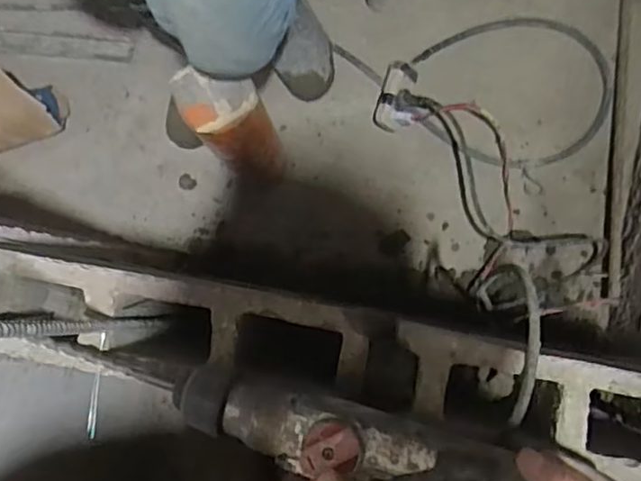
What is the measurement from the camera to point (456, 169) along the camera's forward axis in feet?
3.905

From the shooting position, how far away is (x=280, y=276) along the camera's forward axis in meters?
1.197

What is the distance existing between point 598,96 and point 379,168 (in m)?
0.421

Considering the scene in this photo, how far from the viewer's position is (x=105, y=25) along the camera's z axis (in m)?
1.308

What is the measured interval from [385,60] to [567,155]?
1.251 feet

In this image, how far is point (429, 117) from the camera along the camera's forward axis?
46.09 inches

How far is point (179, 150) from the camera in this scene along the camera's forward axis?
4.116 feet

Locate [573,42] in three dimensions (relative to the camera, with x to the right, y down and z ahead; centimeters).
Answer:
(47.1, -36.8, 119.4)

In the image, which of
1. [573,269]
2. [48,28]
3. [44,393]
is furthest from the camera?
[48,28]

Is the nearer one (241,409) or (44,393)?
(241,409)

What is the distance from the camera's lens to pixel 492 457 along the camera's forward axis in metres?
0.433

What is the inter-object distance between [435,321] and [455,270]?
0.105 m

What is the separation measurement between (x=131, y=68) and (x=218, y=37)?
679 mm

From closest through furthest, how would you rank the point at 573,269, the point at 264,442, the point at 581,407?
1. the point at 264,442
2. the point at 581,407
3. the point at 573,269

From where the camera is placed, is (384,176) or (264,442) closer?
(264,442)

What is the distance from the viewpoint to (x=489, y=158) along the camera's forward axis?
46.77 inches

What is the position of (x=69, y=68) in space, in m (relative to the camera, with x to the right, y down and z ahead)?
(-0.522, -0.357, 1.301)

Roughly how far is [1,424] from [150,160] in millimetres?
658

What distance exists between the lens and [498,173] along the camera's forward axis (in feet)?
3.894

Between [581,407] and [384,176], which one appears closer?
[581,407]

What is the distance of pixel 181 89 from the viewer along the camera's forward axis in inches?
33.12

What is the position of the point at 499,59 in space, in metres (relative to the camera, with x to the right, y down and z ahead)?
(0.339, -0.342, 1.213)

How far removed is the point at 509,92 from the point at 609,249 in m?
0.344
